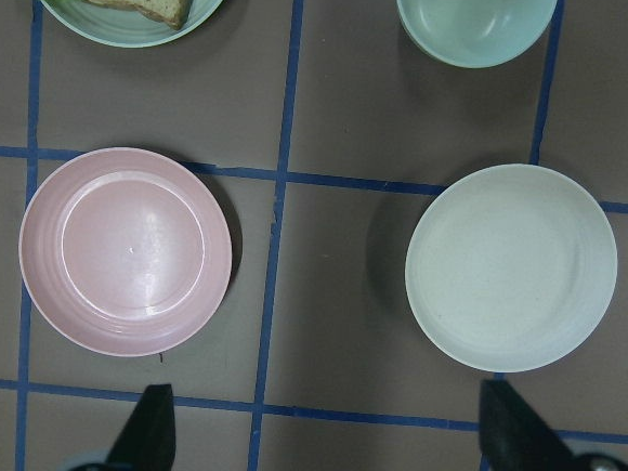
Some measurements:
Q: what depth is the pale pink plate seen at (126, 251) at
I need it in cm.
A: Somewhere near 50.1 centimeters.
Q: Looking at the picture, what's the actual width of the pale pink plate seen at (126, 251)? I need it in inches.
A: 7.9 inches wide.
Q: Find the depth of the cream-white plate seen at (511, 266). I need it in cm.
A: Estimated at 49.5 centimeters.
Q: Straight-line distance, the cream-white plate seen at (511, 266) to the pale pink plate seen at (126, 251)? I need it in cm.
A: Around 38.2 centimeters, point to point.
